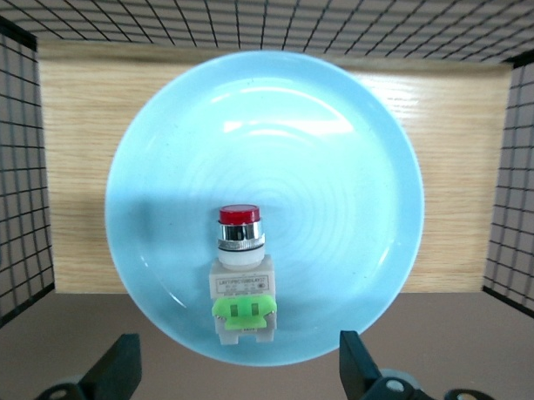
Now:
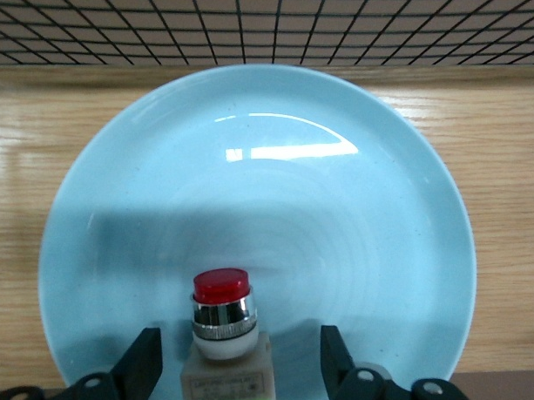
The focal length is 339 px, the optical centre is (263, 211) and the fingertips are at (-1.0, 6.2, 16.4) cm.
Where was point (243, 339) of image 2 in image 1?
[255, 251]
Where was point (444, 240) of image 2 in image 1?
[403, 192]
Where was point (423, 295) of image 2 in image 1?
[386, 233]
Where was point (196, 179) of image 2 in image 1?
[220, 136]
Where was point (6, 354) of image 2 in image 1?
[70, 265]
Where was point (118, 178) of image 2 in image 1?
[163, 132]
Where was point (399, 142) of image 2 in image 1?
[374, 116]
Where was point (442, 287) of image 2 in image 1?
[400, 226]
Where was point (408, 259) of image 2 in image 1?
[377, 205]
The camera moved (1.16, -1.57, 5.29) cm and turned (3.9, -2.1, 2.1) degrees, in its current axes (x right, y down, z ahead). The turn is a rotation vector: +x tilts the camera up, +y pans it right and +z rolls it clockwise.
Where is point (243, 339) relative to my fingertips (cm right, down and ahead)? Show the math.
Same point in image 1: (255, 251)
Lens distortion: small
Without the rotation = (255, 251) rotated by (-3.9, 2.1, -2.1) degrees = (269, 275)
Shift in y = 275 - 339 = -64 px
Pixels from centre = 275 - 211 = 64 px
Depth = (focal length * move down - pixels from centre * move ahead) / shift = (339 * (-1.57) - 64 * 5.29) / (-64) = (-532.23 - 338.56) / (-64) = -870.79 / (-64) = 13.6 cm
Right of the camera = (x - centre x) * depth / focal length = (243 - 263) * 13.6 / 339 = -0.8 cm
Down from the camera = (y - centre y) * depth / focal length = (339 - 211) * 13.6 / 339 = 5.1 cm
From the fingertips = (right, down, depth) - fingertips = (-0.8, 5.1, 13.6) - (-1.0, 6.2, 16.4) = (0.2, -1.1, -2.8) cm
Would closing now pinch that exact spot? maybe
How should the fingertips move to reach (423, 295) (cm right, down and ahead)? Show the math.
Same point in image 1: (386, 233)
Lens distortion: small
Without the rotation = (386, 233) rotated by (-3.9, 2.1, -2.1) degrees = (402, 252)
Shift in y = 252 - 295 = -43 px
Pixels from centre = 252 - 211 = 41 px
Depth = (focal length * move down - pixels from centre * move ahead) / shift = (339 * (-1.57) - 41 * 5.29) / (-43) = (-532.23 - 216.89) / (-43) = -749.12 / (-43) = 17.4 cm
Right of the camera = (x - centre x) * depth / focal length = (423 - 263) * 17.4 / 339 = 8.2 cm
Down from the camera = (y - centre y) * depth / focal length = (295 - 211) * 17.4 / 339 = 4.3 cm
From the fingertips = (right, down, depth) - fingertips = (8.2, 4.3, 17.4) - (-1.0, 6.2, 16.4) = (9.2, -1.9, 1.0) cm
Would closing now pinch that exact spot? no
